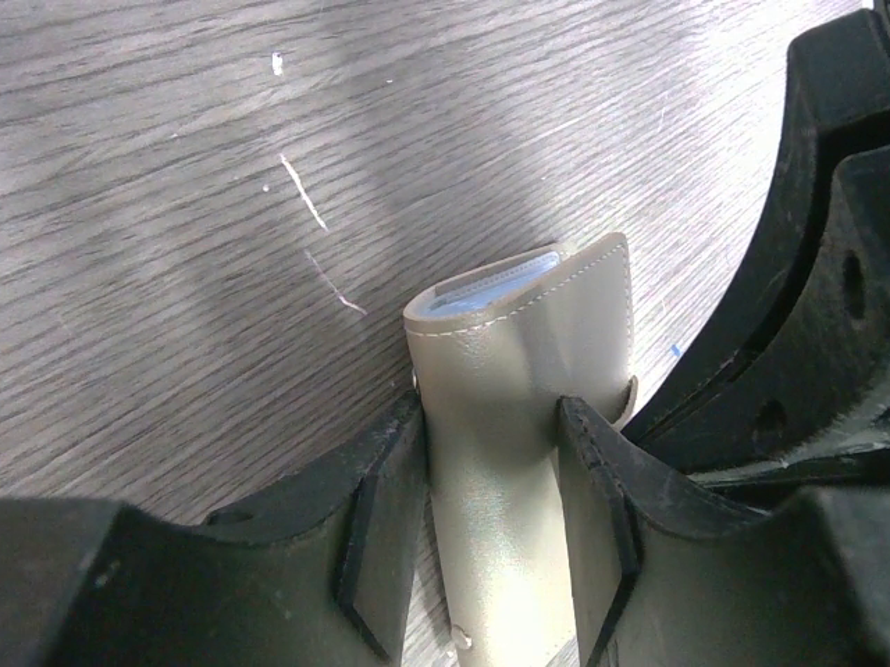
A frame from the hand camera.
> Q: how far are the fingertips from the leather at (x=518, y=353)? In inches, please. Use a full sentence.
Measured from the fingertips, the leather at (x=518, y=353) is 0.9 inches away.
